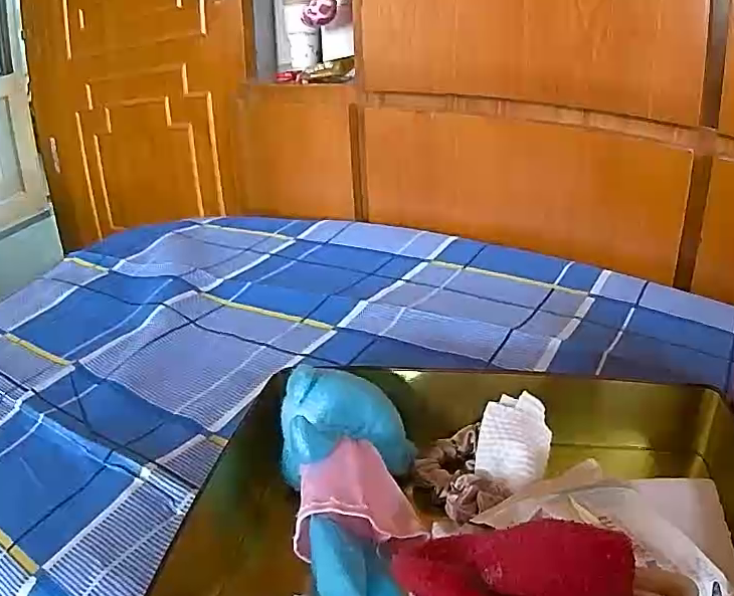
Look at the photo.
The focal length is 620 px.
Taking depth into account, what's the distance between the surface at column 73, row 233 and the surface at column 11, row 73? [cm] Answer: 187
At what distance from the camera does the surface at column 637, row 366 appear? [cm] Answer: 43
Based on this photo, what's the distance between the surface at column 702, row 311 and the surface at column 68, row 199? [cm] Answer: 183
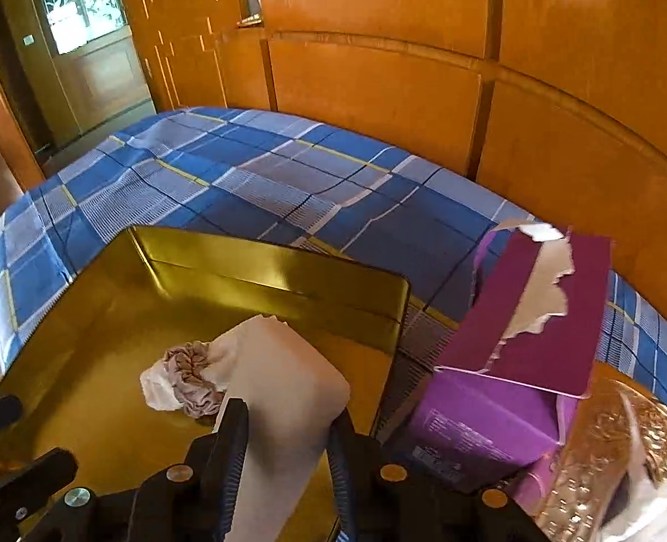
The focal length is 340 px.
Taking depth into account, what's the distance between the surface at column 160, row 241 and the surface at column 183, row 135? [cm] Answer: 36
At what distance from the camera does the surface at column 183, row 135 appear? [cm] Answer: 56
Based on this photo, what's the distance between the surface at column 258, row 380 and the surface at column 243, row 177? [cm] Answer: 36
